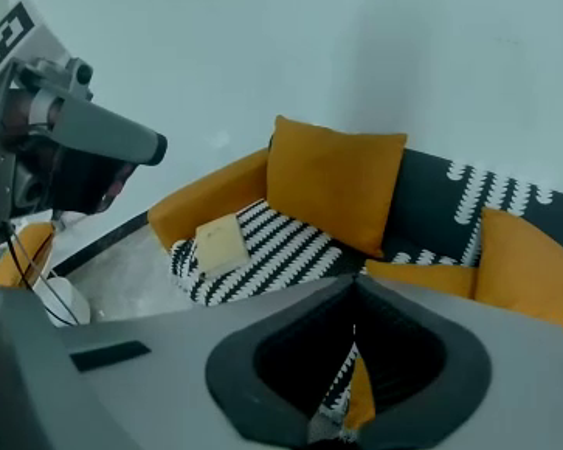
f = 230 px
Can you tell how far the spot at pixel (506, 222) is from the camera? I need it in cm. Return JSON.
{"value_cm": 38.8}

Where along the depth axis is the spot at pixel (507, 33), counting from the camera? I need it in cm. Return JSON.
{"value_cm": 24.9}

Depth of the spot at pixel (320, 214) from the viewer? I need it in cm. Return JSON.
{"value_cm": 78.7}

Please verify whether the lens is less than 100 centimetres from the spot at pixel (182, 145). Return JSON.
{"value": false}

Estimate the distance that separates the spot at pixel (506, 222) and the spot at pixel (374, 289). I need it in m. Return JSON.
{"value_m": 0.547}

